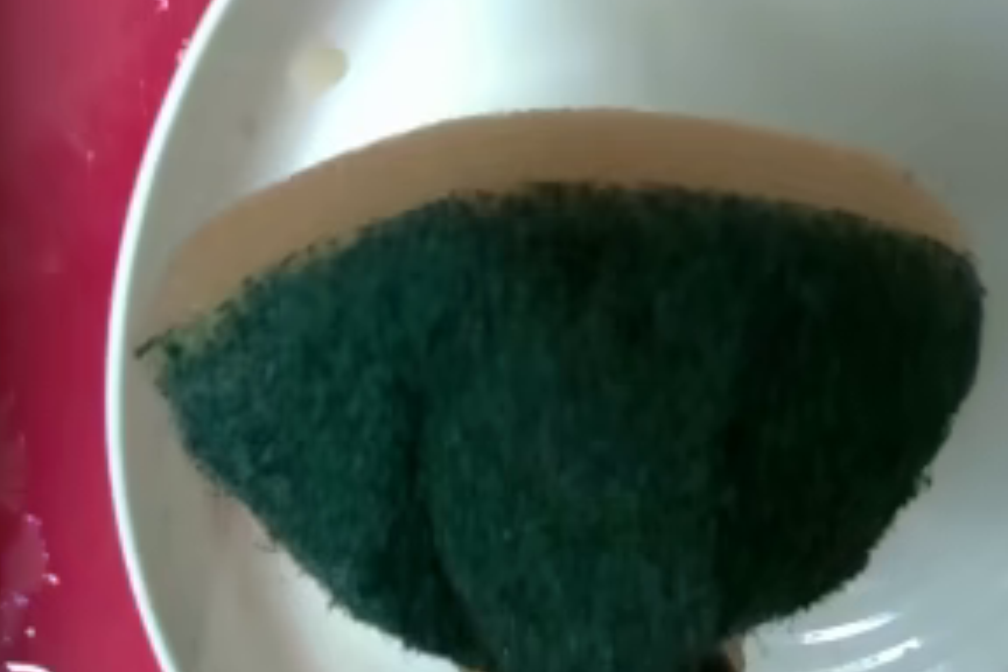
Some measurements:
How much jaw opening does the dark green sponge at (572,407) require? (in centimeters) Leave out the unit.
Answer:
3.8
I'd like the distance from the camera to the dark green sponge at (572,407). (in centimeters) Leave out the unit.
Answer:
7.0
